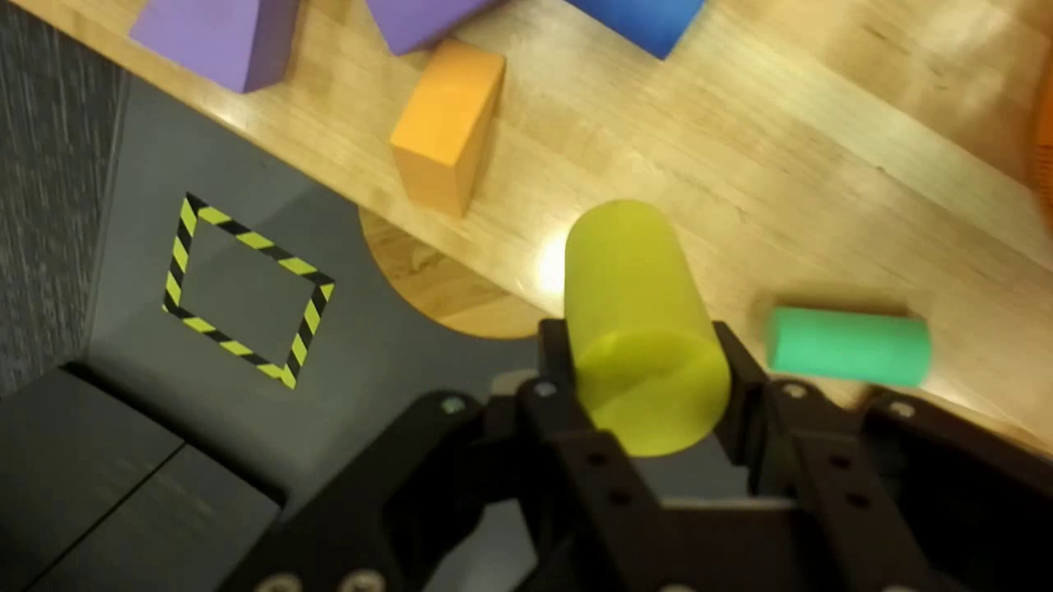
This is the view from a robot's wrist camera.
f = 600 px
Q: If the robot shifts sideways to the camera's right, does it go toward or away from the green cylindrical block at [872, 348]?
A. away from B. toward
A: B.
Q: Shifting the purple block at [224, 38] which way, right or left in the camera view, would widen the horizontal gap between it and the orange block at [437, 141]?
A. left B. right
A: A.
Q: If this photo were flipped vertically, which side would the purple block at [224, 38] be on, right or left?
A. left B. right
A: A.
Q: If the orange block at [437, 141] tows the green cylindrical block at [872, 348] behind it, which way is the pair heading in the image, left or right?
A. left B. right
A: A.
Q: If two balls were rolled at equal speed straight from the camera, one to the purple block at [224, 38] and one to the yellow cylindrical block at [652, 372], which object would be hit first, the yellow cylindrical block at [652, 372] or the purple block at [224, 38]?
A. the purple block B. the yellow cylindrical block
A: B.
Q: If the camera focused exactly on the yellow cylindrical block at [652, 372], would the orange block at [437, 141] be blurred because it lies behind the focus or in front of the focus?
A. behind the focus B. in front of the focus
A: A.
